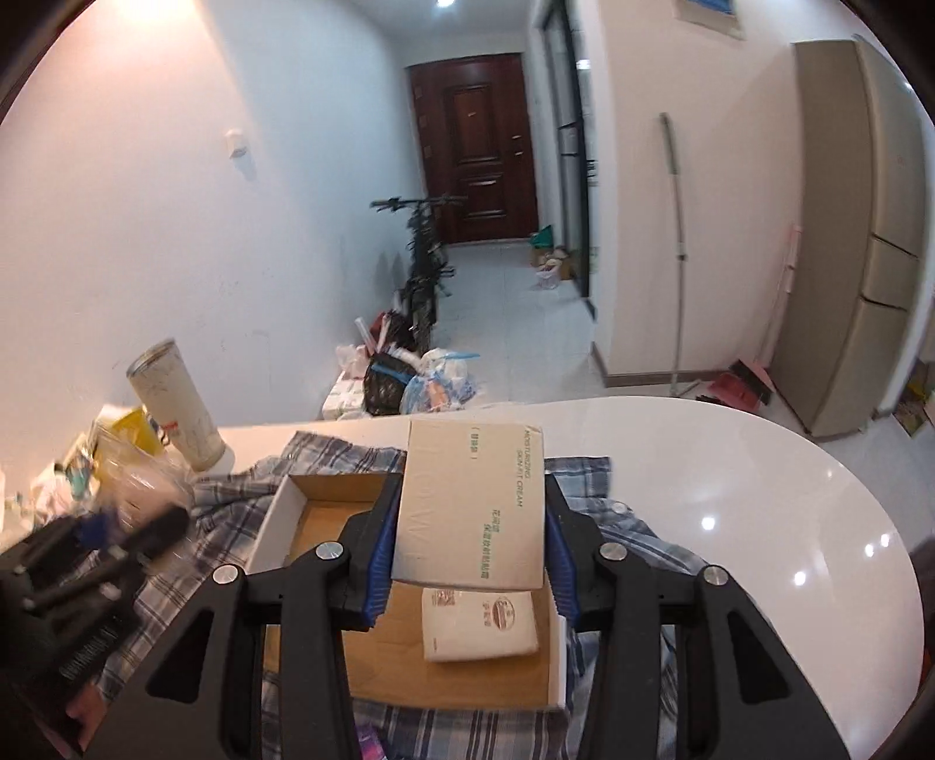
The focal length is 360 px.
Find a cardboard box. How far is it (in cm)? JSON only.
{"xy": [472, 510], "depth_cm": 9.7}
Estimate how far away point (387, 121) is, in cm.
223.5
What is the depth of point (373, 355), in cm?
147.5
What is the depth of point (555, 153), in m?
2.401
